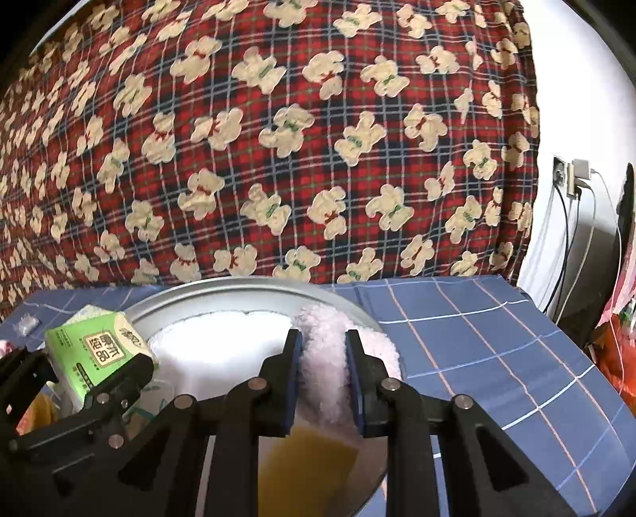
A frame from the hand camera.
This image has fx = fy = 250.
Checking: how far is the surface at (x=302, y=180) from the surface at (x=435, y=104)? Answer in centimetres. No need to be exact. About 24 centimetres.
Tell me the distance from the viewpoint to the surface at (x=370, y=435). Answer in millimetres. About 63 millimetres.
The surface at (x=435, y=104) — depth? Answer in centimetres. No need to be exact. About 28 centimetres.
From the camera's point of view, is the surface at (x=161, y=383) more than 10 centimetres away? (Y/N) Y.
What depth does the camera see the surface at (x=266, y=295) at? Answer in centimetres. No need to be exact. About 28 centimetres.
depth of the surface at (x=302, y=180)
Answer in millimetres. About 328 millimetres.
